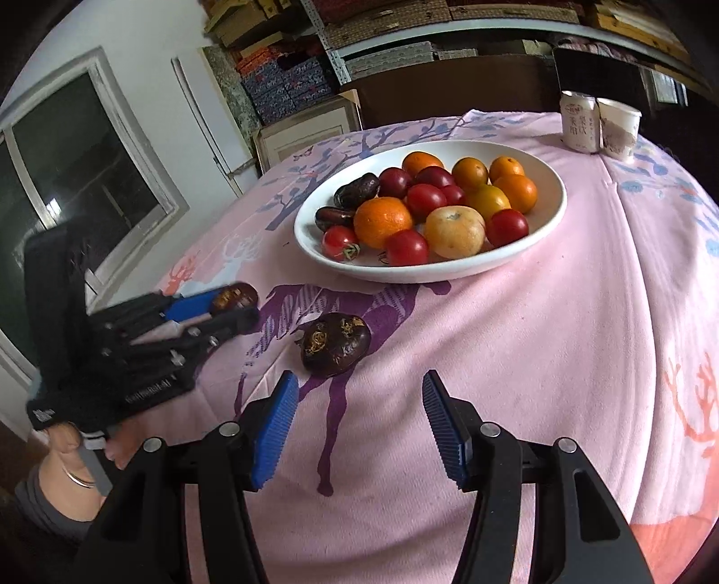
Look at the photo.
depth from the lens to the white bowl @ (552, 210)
6.3 in.
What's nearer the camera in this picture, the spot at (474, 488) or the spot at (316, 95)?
The spot at (474, 488).
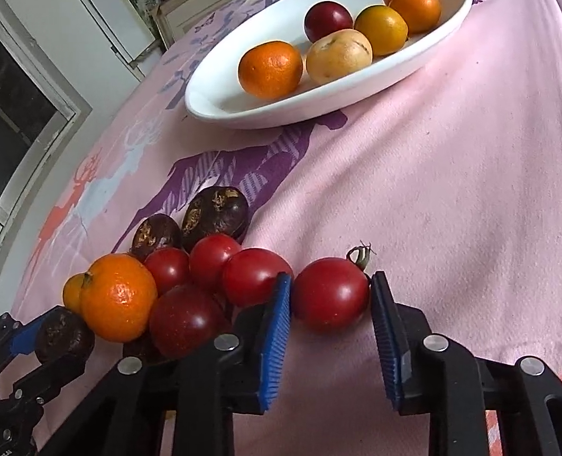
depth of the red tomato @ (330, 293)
4.4 in.
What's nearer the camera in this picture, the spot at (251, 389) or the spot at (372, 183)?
The spot at (251, 389).
